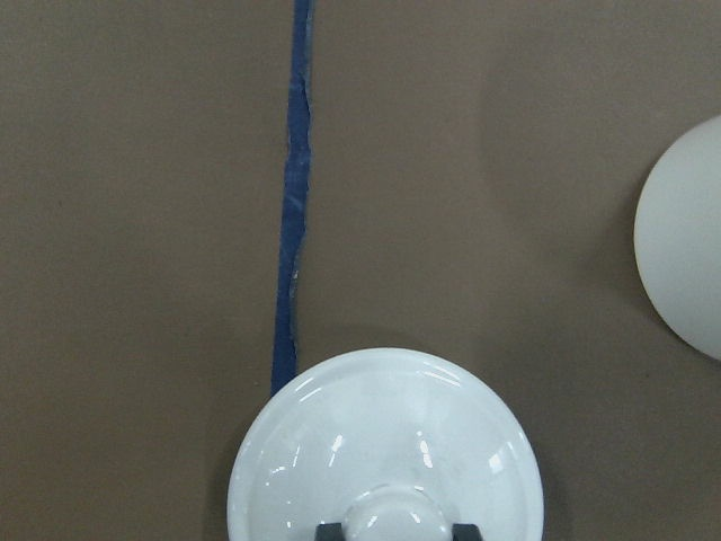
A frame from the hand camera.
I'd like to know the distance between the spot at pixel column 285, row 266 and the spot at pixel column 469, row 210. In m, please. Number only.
0.072
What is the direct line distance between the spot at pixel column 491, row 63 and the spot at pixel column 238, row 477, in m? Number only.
0.176
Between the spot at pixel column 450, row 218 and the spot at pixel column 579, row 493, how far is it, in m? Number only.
0.116
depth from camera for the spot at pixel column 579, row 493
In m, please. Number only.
0.199
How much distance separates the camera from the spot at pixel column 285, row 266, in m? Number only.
0.195
